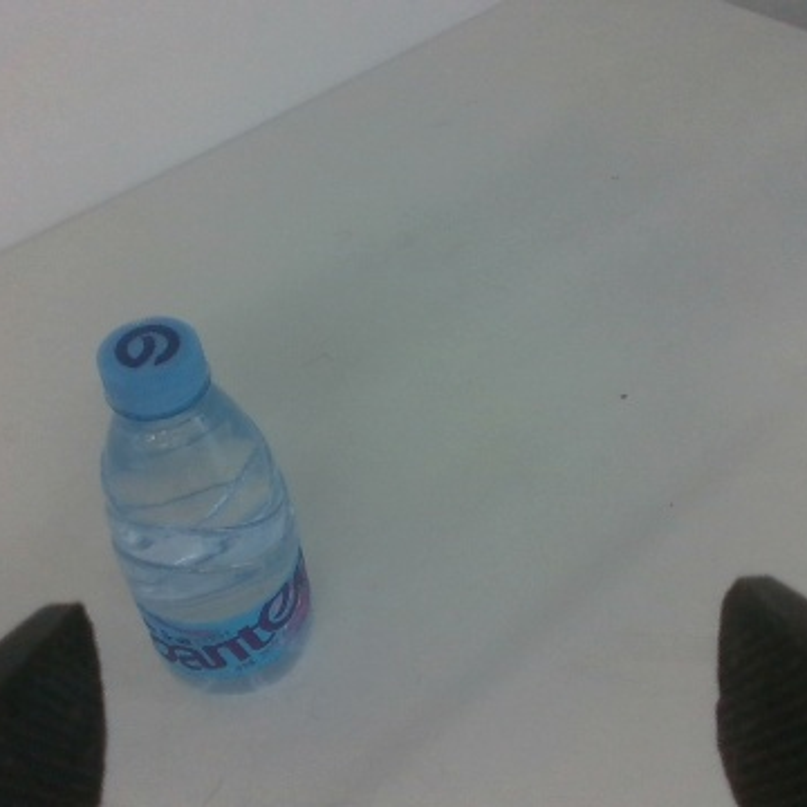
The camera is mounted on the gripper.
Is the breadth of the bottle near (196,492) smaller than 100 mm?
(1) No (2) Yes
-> (2) Yes
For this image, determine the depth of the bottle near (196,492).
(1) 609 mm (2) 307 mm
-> (2) 307 mm
